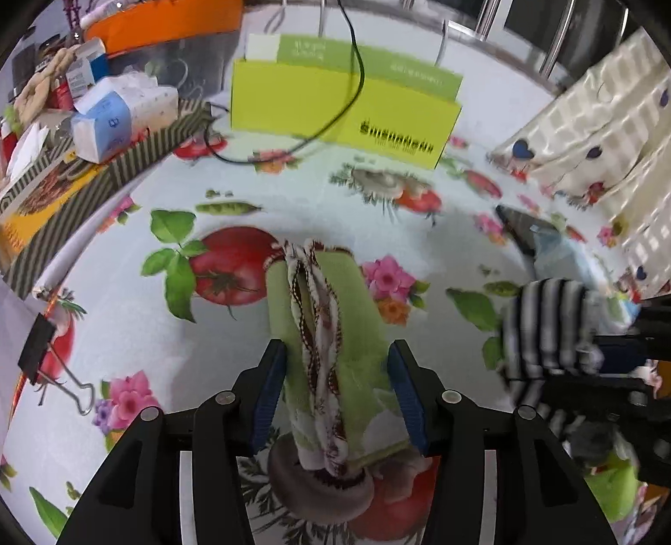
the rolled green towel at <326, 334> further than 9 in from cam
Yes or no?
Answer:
no
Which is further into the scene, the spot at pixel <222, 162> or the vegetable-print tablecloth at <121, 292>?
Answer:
the spot at pixel <222, 162>
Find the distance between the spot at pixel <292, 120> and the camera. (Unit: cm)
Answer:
about 27.7 cm
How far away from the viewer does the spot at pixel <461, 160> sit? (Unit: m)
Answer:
about 0.368 m
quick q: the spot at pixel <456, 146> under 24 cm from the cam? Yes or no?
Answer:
no
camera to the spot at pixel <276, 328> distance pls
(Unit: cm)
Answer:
about 12.2 cm
